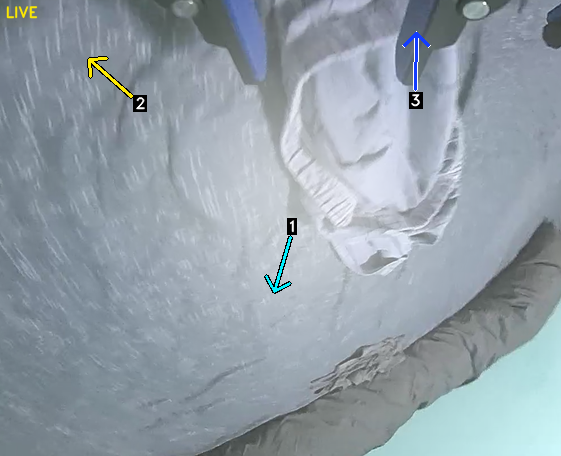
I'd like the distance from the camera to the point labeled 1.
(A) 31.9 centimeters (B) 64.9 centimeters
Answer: (A) 31.9 centimeters
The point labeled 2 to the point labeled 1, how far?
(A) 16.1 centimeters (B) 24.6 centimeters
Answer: (B) 24.6 centimeters
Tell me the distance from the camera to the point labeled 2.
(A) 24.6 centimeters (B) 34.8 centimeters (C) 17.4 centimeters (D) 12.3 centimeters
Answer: (D) 12.3 centimeters
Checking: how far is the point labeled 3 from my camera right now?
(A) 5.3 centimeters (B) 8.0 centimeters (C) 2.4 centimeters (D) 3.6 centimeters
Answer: (B) 8.0 centimeters
